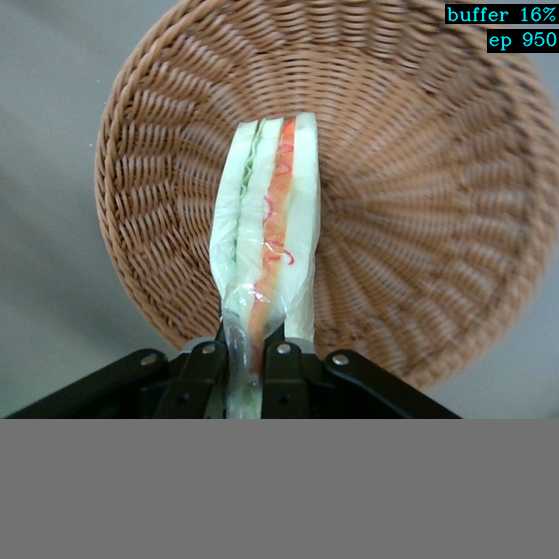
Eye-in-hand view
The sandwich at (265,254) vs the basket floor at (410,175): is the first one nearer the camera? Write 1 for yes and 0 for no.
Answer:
1
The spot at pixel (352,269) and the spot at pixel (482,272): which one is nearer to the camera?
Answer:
Looks like the spot at pixel (482,272).
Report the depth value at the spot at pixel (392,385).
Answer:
Looks like 9.7cm.
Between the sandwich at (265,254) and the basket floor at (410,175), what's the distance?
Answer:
About 13.9cm.
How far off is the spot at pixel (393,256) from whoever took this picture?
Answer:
Roughly 25.3cm.
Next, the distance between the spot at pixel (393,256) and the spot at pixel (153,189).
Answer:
Looks like 19.0cm.
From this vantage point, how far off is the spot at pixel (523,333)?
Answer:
About 26.6cm.
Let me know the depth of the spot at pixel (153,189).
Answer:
It's roughly 26.1cm from the lens.
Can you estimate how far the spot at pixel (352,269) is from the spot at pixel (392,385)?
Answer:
Close to 16.8cm.
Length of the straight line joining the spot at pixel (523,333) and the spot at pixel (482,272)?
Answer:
They're about 9.1cm apart.
